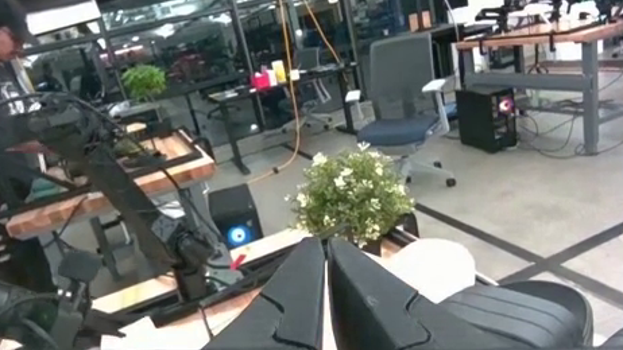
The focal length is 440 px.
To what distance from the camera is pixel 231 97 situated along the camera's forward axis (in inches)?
175.43

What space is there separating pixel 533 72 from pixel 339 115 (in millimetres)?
2096

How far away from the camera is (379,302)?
2.84 inches

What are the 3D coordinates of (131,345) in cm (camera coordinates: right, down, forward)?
(-28.7, 27.2, 68.2)

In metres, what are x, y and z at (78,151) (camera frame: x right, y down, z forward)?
(-0.312, -0.032, 0.574)

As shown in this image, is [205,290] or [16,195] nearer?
[205,290]

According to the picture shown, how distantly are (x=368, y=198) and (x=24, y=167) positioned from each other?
1.640m

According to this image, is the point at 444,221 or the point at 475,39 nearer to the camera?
the point at 444,221

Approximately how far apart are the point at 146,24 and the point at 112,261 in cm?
277.7

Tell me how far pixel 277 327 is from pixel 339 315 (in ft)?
0.099

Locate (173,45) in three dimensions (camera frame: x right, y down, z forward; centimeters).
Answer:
(-146.9, -137.9, 460.7)

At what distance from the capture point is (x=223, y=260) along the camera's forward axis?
829 millimetres

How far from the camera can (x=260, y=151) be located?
194.58 inches

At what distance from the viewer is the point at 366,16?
490.1cm

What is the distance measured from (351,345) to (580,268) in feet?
7.498

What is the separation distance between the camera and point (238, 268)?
80.1 centimetres

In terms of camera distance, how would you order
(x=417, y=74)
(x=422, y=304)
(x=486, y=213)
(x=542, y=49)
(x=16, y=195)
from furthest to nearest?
(x=542, y=49), (x=417, y=74), (x=486, y=213), (x=16, y=195), (x=422, y=304)

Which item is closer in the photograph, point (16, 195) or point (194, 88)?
point (16, 195)

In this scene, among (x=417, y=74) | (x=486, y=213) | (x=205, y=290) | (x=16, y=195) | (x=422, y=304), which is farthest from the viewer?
(x=417, y=74)

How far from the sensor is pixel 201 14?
4.644 metres

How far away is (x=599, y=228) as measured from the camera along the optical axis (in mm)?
2273

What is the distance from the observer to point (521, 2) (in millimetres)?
3690

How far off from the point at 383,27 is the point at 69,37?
3325mm
